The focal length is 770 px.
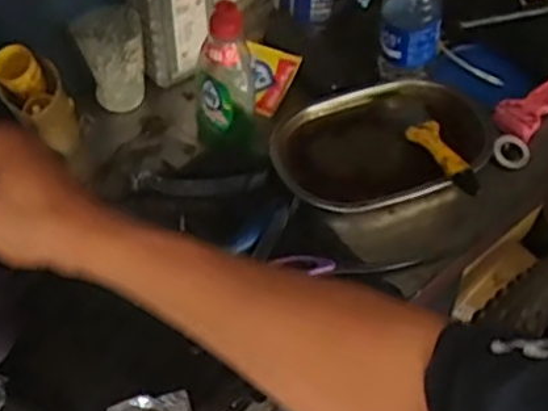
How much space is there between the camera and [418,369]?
16.65 inches

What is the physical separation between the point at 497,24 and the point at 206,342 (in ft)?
1.791

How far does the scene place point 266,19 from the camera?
3.002 feet

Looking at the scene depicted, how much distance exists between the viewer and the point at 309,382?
0.433 m

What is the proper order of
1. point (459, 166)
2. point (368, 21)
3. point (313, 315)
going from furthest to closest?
point (368, 21) → point (459, 166) → point (313, 315)

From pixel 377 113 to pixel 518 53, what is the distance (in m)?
0.175

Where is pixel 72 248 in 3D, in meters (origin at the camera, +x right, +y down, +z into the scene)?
(-0.122, 0.026, 0.467)

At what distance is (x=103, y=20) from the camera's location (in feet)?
2.638

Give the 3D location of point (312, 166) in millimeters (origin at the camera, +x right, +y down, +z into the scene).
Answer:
(38, -40, 777)

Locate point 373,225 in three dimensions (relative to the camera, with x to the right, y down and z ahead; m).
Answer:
(0.098, 0.019, 0.760)

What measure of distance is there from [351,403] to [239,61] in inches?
15.07

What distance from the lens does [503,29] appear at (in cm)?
83.9

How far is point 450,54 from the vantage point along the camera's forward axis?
862 millimetres

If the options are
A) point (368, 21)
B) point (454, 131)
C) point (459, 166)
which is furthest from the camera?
point (368, 21)

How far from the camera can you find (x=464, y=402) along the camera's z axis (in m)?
0.376

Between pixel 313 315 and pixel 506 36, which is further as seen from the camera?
pixel 506 36

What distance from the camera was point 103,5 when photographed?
0.785m

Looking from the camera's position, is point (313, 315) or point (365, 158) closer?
point (313, 315)

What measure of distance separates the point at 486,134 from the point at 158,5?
36.3 centimetres

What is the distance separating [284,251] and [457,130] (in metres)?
0.259

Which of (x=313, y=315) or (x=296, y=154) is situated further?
(x=296, y=154)

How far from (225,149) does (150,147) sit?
77mm

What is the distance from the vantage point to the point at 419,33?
0.794 m
